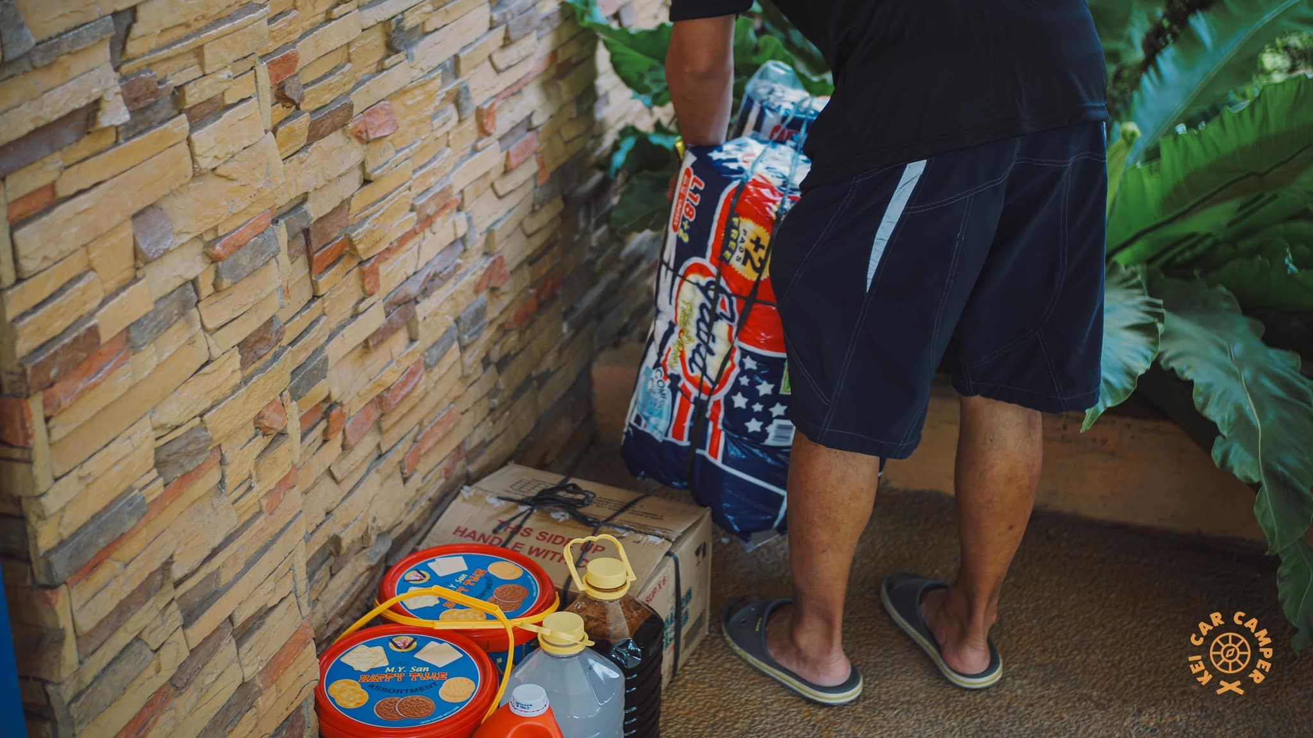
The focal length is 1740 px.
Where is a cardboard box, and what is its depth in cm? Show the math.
Position in the image: (638, 529)
Opposite edges: (457, 493), (709, 584)
Size in pixels = √((709 - 457)² + (584 - 493)²) = 268 px
True size ≈ 40.3 cm
Depth = focal length × true size / size in pixels = 1740 × 40.3 / 268 = 261.6 cm
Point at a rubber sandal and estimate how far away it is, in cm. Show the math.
Position in the image: (760, 660)
Opposite edges: (724, 613), (844, 704)
Size in pixels = √((844 - 724)² + (704 - 613)²) = 151 px
True size ≈ 23.1 cm
Depth = focal length × true size / size in pixels = 1740 × 23.1 / 151 = 266.2 cm
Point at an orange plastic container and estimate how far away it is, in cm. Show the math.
Position in the image: (474, 582)
Opposite edges: (384, 575), (554, 606)
Size in pixels = √((554 - 384)² + (606 - 575)²) = 173 px
True size ≈ 24.5 cm
Depth = focal length × true size / size in pixels = 1740 × 24.5 / 173 = 246.4 cm
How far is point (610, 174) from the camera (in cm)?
303.4
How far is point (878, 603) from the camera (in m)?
2.805
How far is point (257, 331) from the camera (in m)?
2.000
